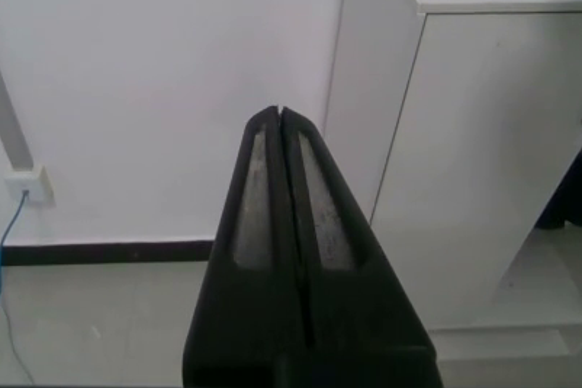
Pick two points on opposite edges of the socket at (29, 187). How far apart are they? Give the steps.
True span ≈ 7.9 cm
Endpoints: (11, 192), (49, 183)
Span in pixels = √((49 - 11)² + (192 - 183)²) = 39 px
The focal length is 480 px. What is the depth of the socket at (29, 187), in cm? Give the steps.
Depth = focal length × true span / span in pixels = 480 × 7.9 / 39 = 97.2 cm
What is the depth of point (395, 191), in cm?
60.4
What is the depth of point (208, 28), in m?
0.76
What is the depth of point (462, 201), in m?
0.63
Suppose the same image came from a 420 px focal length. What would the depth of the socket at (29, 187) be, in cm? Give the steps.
Depth = focal length × true span / span in pixels = 420 × 7.9 / 39 = 85.1 cm
